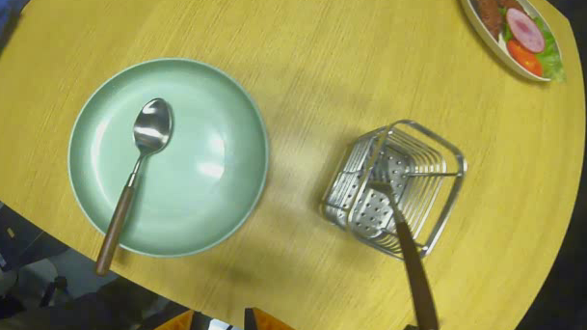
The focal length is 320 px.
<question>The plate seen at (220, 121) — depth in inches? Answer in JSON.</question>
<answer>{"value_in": 11.9}</answer>
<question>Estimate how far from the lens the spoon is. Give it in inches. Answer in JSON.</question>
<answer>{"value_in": 10.8}</answer>
